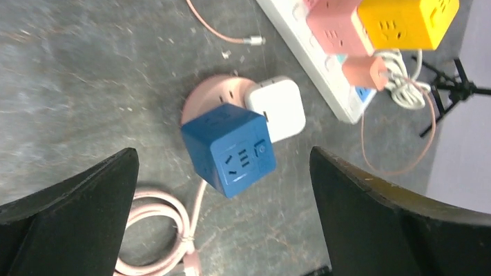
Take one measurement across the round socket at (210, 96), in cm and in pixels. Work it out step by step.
Actual size ≈ 7.9 cm
Opposite edges: (184, 104), (255, 84)
Apparent size = √((255 - 184)² + (104 - 84)²) = 74 px
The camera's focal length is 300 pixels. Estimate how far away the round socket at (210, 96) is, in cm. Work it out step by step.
Depth = focal length · actual size / apparent size = 300 · 7.9 / 74 = 32.0 cm
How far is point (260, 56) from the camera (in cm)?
35.4
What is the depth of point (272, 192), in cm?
41.6
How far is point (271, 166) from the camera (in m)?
0.278
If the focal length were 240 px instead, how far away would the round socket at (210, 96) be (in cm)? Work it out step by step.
Depth = focal length · actual size / apparent size = 240 · 7.9 / 74 = 25.6 cm
